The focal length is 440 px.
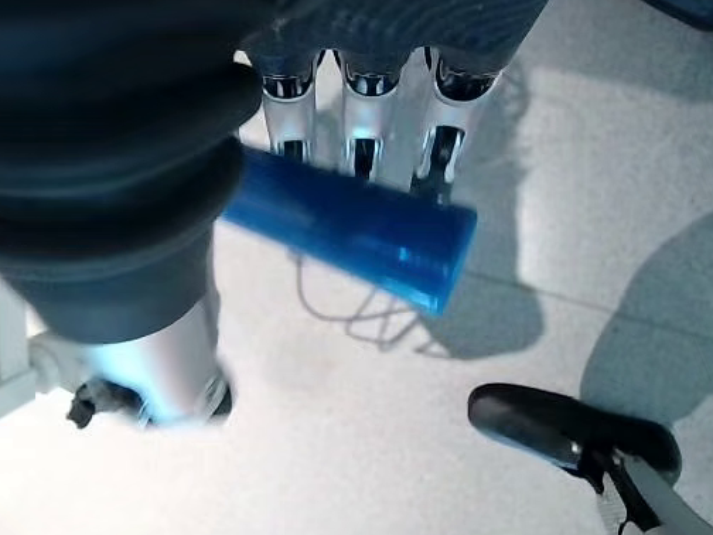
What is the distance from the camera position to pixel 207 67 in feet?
0.228

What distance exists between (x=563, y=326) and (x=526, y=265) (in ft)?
0.289

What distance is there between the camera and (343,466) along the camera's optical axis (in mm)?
662

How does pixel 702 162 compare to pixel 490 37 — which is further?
pixel 702 162

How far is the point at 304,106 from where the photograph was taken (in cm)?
17.1

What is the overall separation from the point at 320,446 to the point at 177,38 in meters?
0.673

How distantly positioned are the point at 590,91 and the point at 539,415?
1.236 ft

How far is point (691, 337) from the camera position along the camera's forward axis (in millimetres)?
551

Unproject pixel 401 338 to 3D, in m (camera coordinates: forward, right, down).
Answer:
(0.603, 0.059, 0.096)

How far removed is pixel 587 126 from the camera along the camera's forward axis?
52.2 centimetres

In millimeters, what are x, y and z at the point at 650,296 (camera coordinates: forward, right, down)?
(547, 330, 34)

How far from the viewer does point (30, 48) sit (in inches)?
2.39

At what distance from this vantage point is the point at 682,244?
53.1 centimetres

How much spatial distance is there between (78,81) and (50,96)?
10 mm

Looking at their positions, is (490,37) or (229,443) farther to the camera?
(229,443)

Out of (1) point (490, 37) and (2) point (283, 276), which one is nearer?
(1) point (490, 37)

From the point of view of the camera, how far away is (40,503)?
0.798 meters

